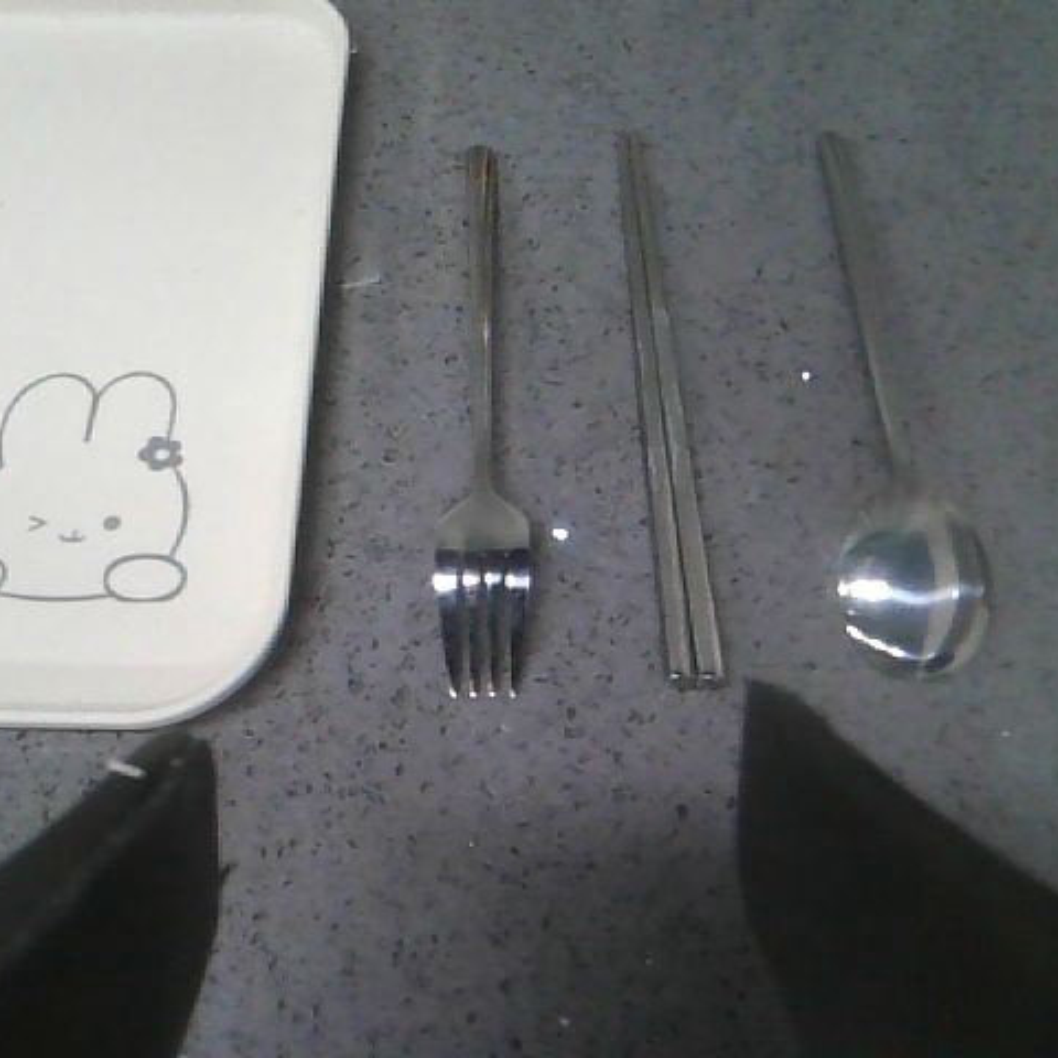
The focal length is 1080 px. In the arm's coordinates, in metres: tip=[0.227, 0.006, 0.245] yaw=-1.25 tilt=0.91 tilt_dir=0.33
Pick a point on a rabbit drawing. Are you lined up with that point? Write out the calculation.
Rabbit drawing: pixel (80, 508)
Where the gripper would land if it went straight down: (505, 990)
Offset right in the picture: about -0.107 m
Offset up in the picture: about 0.118 m
Picture right, in the arm's axes = (cos(yaw), sin(yaw)) = (cos(-1.25), sin(-1.25)) = (0.315, -0.949)
Picture up, in the arm's axes = (-sin(yaw), cos(yaw)) = (0.949, 0.315)
Move = offset right * picture right + offset up * picture up = -0.107 * (0.315, -0.949) + 0.118 * (0.949, 0.315) = (0.078, 0.139) m
Target = tip + move = (0.227, 0.006) + (0.078, 0.139) = (0.305, 0.145) m
Length of the move = sqrt(0.078^2 + 0.139^2) = 0.159 m
Lined up (within 0.02 m)? 0.159 >= 0.02, so no
